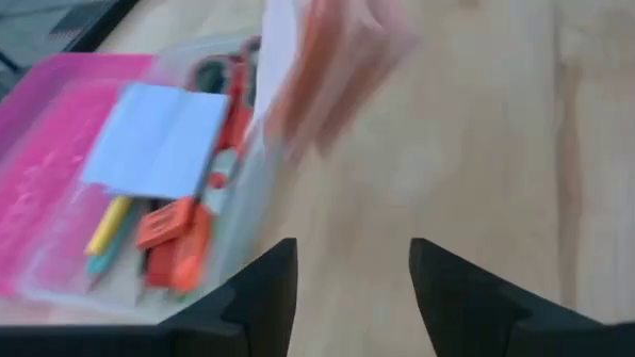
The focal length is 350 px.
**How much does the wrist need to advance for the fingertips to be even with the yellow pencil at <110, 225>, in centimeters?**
10 cm

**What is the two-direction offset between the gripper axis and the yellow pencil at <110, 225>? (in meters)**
left by 0.15 m and down by 0.04 m

